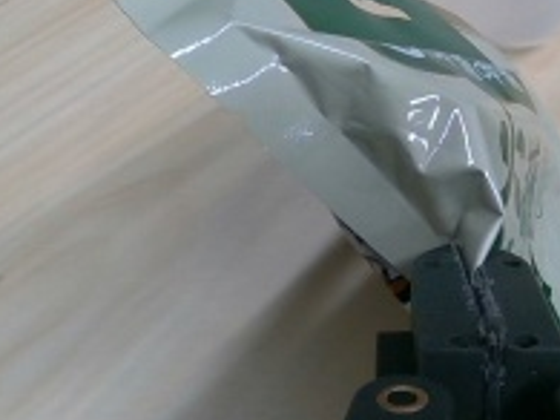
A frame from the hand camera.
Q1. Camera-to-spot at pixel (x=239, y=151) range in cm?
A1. Somewhere near 20.7 cm.

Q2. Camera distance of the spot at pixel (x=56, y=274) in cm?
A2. 18.8 cm.

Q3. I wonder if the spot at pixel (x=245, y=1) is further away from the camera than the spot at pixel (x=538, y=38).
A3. no

